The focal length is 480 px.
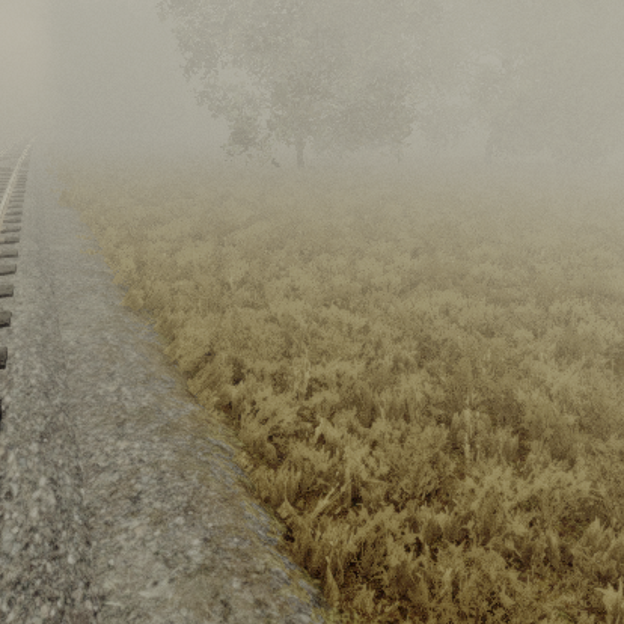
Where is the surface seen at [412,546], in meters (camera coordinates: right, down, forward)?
(0.77, 1.84, 4.00)

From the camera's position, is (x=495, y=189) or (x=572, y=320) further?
(x=495, y=189)

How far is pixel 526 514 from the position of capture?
13.1 feet

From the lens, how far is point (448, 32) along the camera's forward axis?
28804mm

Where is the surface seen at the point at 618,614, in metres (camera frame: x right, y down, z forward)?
(1.98, 1.96, 3.44)

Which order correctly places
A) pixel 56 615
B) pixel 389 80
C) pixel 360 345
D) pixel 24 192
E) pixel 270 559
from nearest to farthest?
pixel 56 615
pixel 270 559
pixel 360 345
pixel 24 192
pixel 389 80

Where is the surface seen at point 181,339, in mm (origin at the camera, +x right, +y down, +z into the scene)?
(-1705, 351, 6163)

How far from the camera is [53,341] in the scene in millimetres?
5751

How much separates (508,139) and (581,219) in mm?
17866

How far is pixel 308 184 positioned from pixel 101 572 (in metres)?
19.9

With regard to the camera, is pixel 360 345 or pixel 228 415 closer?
pixel 228 415

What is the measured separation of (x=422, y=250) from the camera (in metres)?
11.7

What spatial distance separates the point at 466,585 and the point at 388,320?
160 inches

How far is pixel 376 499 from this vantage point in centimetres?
422

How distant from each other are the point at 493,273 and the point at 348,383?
5.30 metres

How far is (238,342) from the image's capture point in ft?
20.7

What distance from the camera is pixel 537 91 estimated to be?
29174mm

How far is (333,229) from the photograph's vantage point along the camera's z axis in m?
12.3

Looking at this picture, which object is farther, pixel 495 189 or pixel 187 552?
pixel 495 189

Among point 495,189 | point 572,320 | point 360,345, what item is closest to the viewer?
point 360,345

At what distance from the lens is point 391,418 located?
5464 millimetres
